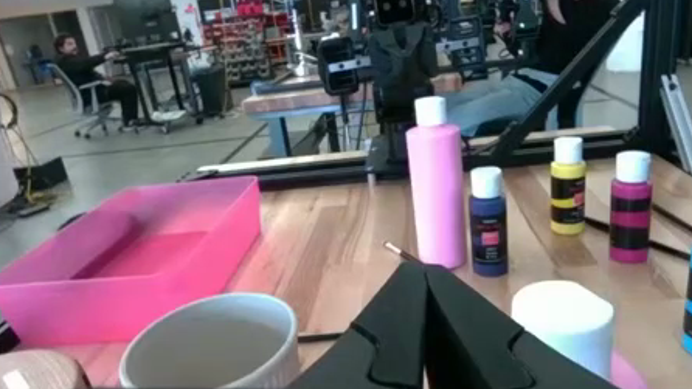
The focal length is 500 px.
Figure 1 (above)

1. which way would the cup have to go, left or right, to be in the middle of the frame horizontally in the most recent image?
right
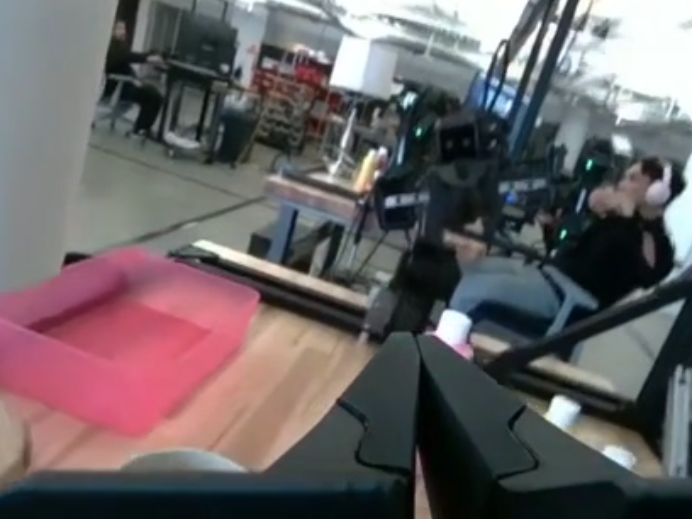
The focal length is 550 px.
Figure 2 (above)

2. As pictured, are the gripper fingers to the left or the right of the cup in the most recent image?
right
